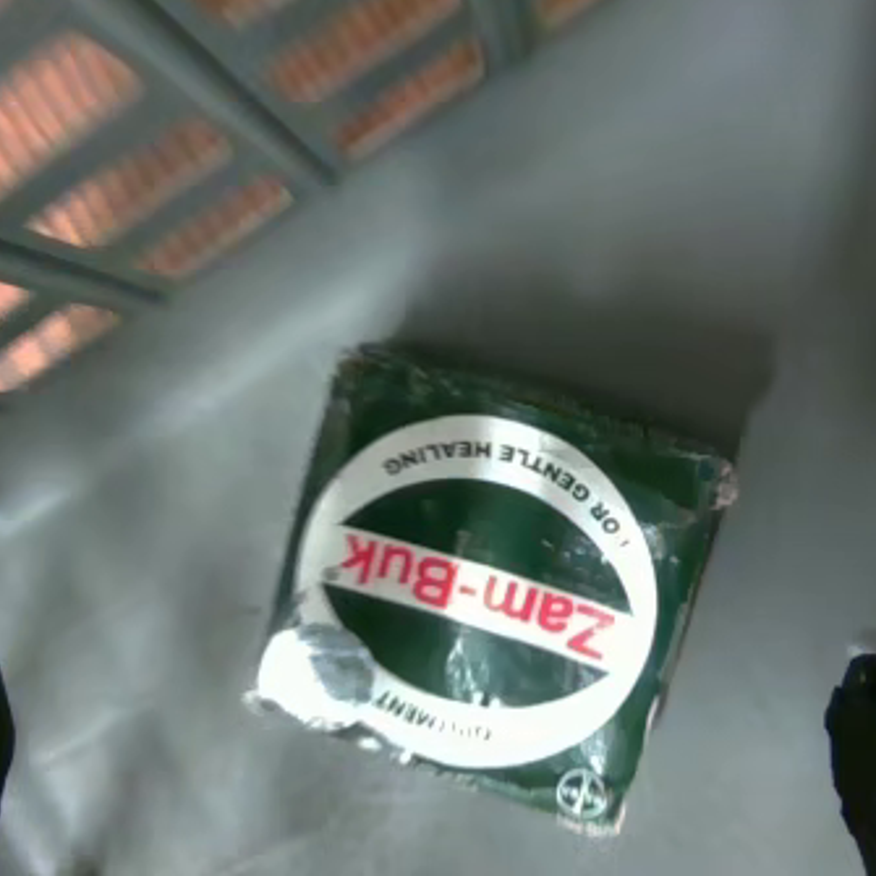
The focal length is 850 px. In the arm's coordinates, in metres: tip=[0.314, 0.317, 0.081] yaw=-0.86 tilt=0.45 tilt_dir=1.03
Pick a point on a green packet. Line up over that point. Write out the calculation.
Green packet: at (505, 521)
Going straight down, the gripper lands at: (443, 609)
Gap right in the picture ≈ 0.010 m
Gap up in the picture ≈ 0.014 m
Picture right, in the arm's axes = (cos(yaw), sin(yaw)) = (cos(-0.86), sin(-0.86)) = (0.652, -0.758)
Picture up, in the arm's axes = (-sin(yaw), cos(yaw)) = (0.758, 0.652)
Move = gap right * picture right + gap up * picture up = 0.010 * (0.652, -0.758) + 0.014 * (0.758, 0.652) = (0.017, 0.002) m
New position = tip + move = (0.314, 0.317) + (0.017, 0.002) = (0.331, 0.319) m
Distance to move = sqrt(0.017^2 + 0.002^2) = 0.017 m
Already lined up (within 0.02 m)? 0.017 < 0.02, so yes
